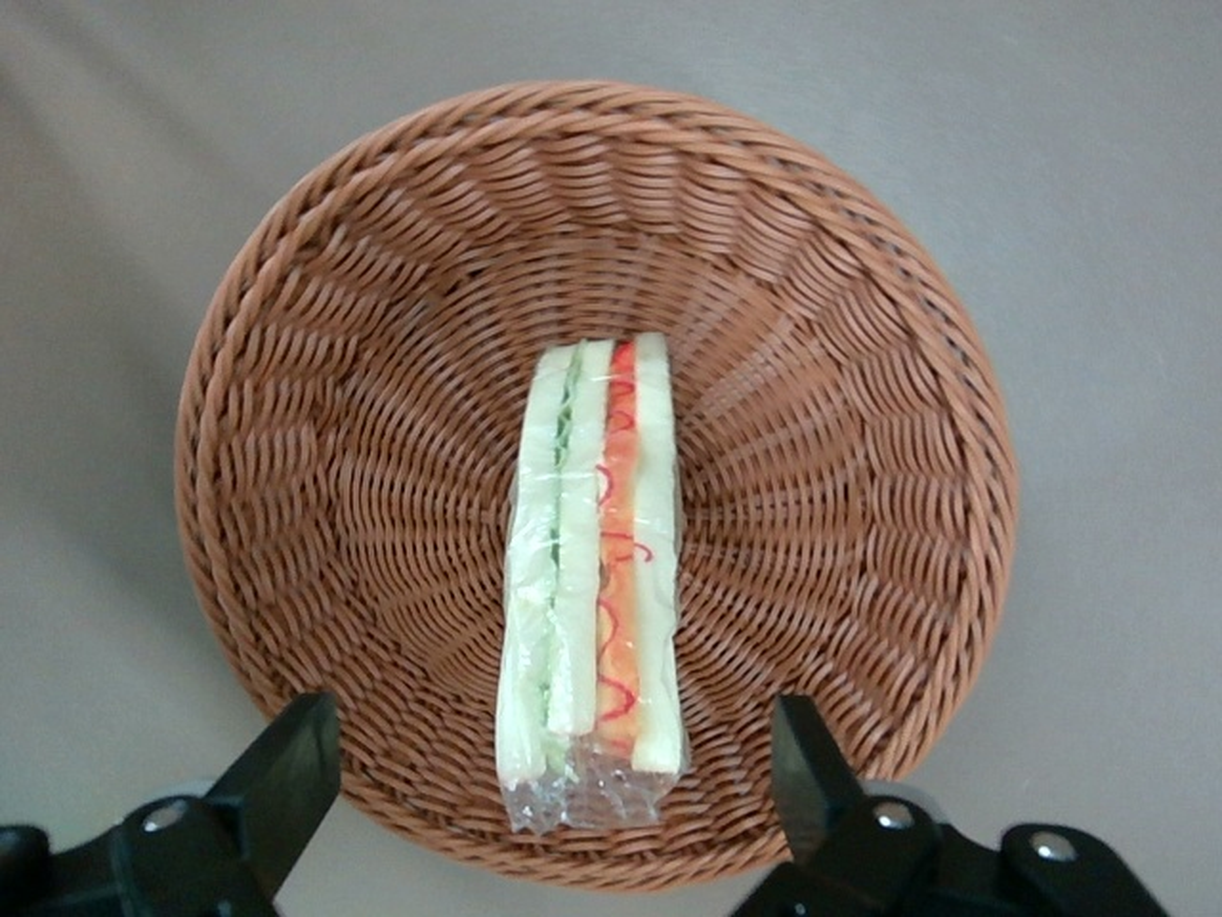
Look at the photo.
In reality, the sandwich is 5.0 cm wide.
